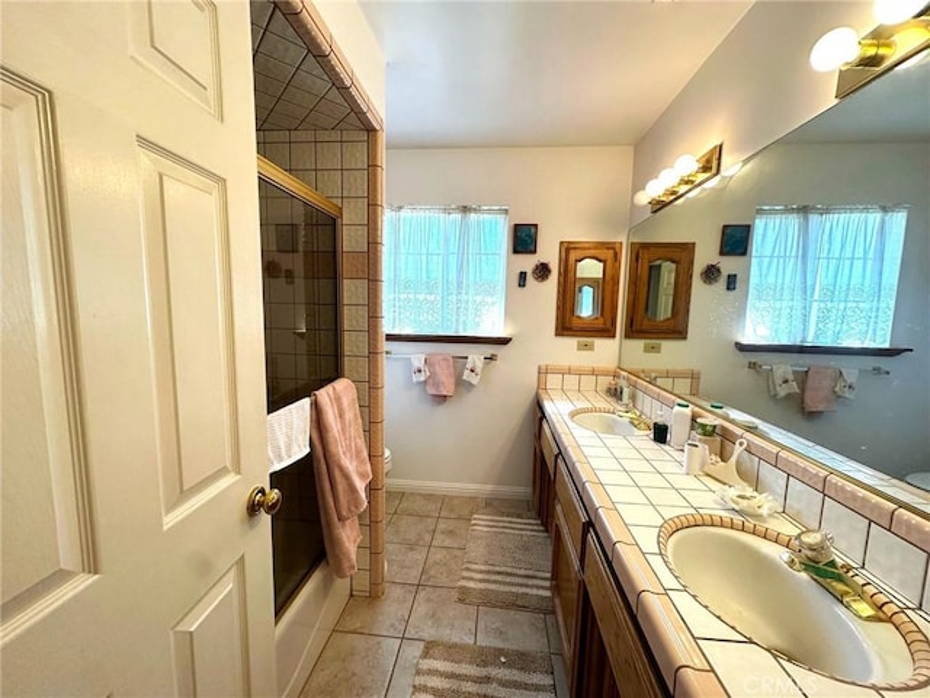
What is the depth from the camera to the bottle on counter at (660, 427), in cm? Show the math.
Opposite edges: (660, 409), (660, 444)
Physical span across the line of sight ≈ 13.7 cm
Span in the image = 444 - 409 = 35 px
Focal length ≈ 380 px
Distance from the camera = focal length * physical span / span in the image = 380 * 13.7 / 35 = 148.7 cm
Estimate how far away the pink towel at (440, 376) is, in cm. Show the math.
Opposite edges: (441, 353), (441, 398)
Physical span across the line of sight ≈ 29.7 cm
Span in the image = 398 - 353 = 45 px
Distance from the camera = focal length * physical span / span in the image = 380 * 29.7 / 45 = 250.8 cm
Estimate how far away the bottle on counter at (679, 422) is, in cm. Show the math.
Opposite edges: (684, 401), (677, 449)
Physical span across the line of sight ≈ 18.8 cm
Span in the image = sqrt((684 - 677)^2 + (449 - 401)^2) = 49 px
Distance from the camera = focal length * physical span / span in the image = 380 * 18.8 / 49 = 145.8 cm
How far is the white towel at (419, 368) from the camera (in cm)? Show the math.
Opposite edges: (418, 354), (420, 382)
Physical span across the line of sight ≈ 19.2 cm
Span in the image = sqrt((420 - 418)^2 + (382 - 354)^2) = 28 px
Distance from the camera = focal length * physical span / span in the image = 380 * 19.2 / 28 = 260.6 cm
